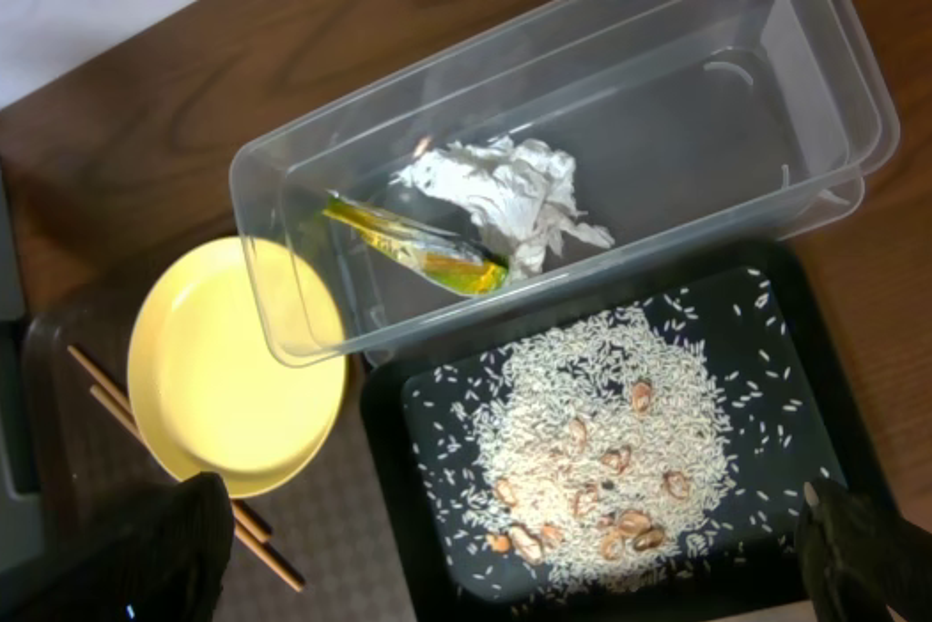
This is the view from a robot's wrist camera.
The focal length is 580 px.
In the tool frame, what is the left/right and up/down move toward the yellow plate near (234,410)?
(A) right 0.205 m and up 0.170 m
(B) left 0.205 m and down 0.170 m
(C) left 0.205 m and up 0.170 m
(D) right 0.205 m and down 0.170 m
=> (B)
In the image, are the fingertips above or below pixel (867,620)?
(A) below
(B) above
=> (B)
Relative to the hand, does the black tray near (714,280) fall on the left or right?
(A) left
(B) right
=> (B)
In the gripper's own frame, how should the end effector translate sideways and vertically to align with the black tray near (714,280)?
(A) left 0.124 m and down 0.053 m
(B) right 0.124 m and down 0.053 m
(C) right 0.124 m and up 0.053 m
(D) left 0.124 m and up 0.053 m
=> (B)
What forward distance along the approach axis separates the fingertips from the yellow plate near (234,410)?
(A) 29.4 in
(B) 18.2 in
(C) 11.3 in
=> (C)
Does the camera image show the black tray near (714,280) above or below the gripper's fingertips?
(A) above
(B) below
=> (A)
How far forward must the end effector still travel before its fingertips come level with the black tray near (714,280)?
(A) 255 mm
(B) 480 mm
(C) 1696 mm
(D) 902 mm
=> (A)
